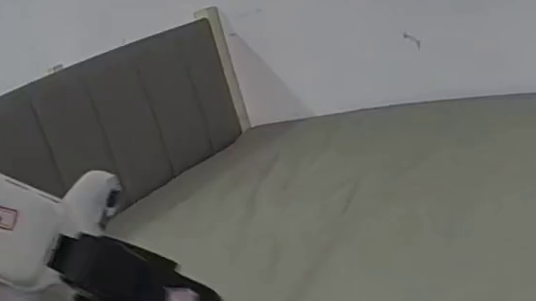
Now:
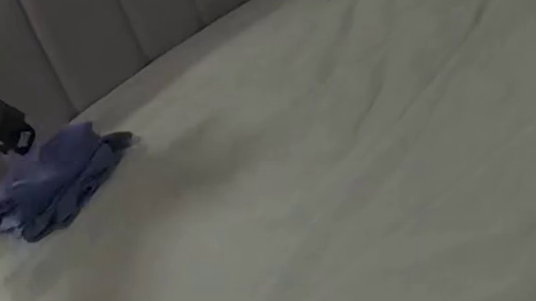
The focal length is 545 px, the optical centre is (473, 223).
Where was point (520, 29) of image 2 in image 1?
[377, 207]
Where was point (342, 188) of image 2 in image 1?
out of view
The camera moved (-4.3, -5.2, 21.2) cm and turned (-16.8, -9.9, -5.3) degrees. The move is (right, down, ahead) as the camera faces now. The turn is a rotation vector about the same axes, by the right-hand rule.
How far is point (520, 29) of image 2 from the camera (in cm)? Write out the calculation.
Match in image 1: (377, 207)
Lens distortion: too large to triangulate
Estimated depth ≈ 58.9 cm
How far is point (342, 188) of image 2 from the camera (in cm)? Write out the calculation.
Match in image 1: out of view, so can't triangulate
Estimated depth ≈ 43.1 cm
